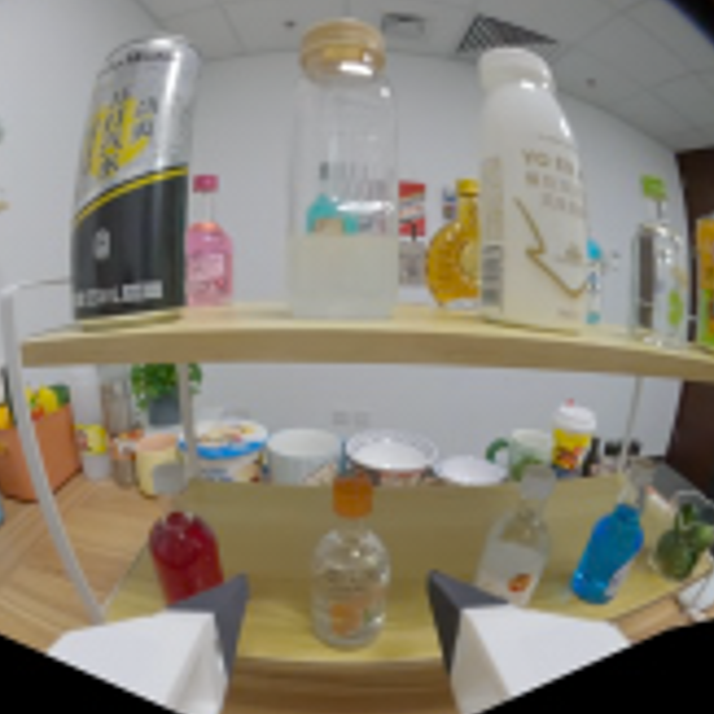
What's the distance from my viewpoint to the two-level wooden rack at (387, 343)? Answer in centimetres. 12.3 centimetres
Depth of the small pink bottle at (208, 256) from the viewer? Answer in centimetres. 23.7 centimetres
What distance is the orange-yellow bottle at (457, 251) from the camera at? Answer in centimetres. 24.6 centimetres
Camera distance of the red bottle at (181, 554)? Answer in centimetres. 15.9 centimetres
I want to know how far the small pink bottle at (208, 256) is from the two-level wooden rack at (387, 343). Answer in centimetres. 17.0 centimetres
